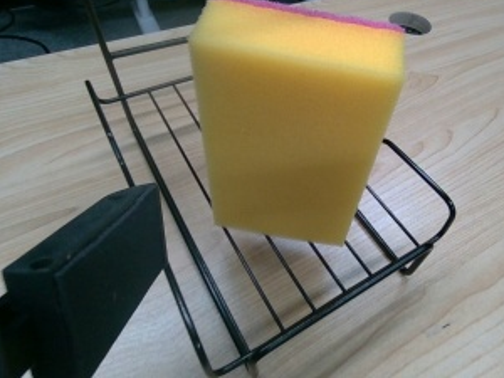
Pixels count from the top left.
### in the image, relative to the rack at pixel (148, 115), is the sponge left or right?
right

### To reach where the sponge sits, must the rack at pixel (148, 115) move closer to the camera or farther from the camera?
closer

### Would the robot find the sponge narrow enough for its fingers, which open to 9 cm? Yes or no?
yes

